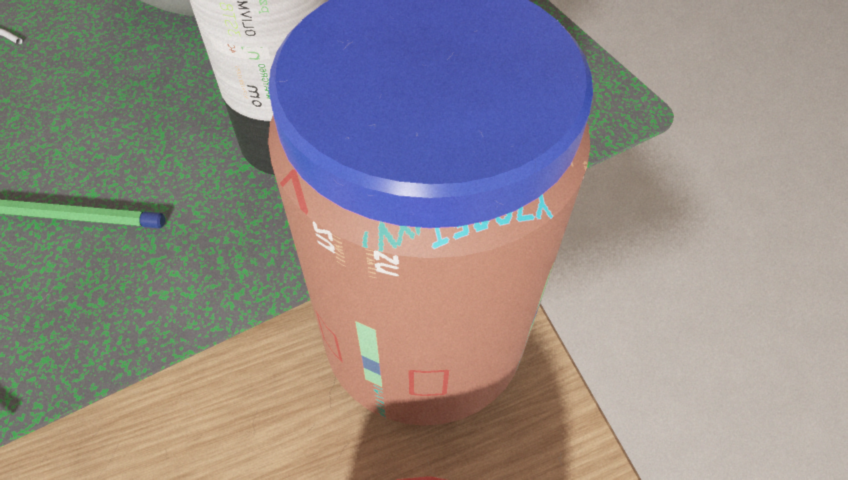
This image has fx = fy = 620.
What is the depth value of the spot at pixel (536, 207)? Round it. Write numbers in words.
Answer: Fifteen centimetres
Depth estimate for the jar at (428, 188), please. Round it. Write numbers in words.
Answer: Thirteen centimetres
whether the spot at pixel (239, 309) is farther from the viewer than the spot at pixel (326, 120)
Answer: Yes
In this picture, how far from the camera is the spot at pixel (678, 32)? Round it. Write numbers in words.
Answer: One hundred seventy-seven centimetres
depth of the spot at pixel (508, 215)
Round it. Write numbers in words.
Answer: Fourteen centimetres
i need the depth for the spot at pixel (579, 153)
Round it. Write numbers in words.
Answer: Sixteen centimetres
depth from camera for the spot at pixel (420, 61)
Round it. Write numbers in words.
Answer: Fifteen centimetres
